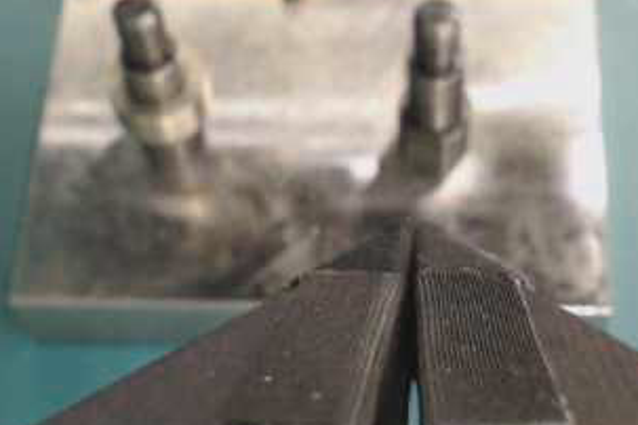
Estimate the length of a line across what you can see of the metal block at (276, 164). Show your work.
True size ≈ 14.5 cm
Opposite edges: (35, 160), (605, 171)
Apparent size = √((605 - 35)² + (171 - 160)²) = 570 px
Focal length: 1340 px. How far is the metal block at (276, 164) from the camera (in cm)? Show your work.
Distance from the camera = focal length × true size / apparent size = 1340 × 14.5 / 570 = 34.1 cm
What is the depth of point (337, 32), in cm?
36.1
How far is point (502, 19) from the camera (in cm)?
36.3
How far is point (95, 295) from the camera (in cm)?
32.5
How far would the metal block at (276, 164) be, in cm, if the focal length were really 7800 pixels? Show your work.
Distance from the camera = focal length × true size / apparent size = 7800 × 14.5 / 570 = 198.4 cm
